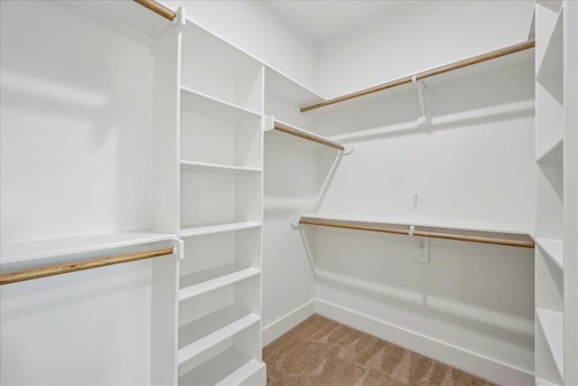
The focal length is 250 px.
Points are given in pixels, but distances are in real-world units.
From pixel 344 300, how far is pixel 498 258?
3.99 feet

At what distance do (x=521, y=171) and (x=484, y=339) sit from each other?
1105 mm

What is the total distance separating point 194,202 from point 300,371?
131cm

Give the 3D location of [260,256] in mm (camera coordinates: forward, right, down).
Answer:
(1551, -179, 398)

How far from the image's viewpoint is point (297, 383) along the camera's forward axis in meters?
1.54

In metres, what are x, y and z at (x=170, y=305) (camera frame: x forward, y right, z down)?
(1.16, -0.56, 0.53)

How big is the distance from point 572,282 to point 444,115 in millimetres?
1395

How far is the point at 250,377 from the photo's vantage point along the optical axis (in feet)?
4.66

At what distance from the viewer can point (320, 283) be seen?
7.93 ft

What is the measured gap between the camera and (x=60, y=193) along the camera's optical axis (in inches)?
40.6

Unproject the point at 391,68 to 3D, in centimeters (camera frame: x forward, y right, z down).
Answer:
(203, 85, -103)

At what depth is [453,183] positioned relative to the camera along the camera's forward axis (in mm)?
1729

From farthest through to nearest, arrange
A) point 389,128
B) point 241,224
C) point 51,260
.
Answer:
point 389,128
point 241,224
point 51,260

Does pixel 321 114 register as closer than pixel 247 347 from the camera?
No

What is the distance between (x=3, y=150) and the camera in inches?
35.9

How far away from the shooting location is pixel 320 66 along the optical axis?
2484 mm

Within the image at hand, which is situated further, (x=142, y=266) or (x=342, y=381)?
(x=342, y=381)

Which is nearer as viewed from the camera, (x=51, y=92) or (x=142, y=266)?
(x=51, y=92)

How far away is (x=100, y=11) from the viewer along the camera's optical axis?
1.09 meters

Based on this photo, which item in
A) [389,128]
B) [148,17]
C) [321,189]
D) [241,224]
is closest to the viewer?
[148,17]

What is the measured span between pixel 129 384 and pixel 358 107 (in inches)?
94.8

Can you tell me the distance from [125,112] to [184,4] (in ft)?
2.48

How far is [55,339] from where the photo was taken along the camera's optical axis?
1.02m
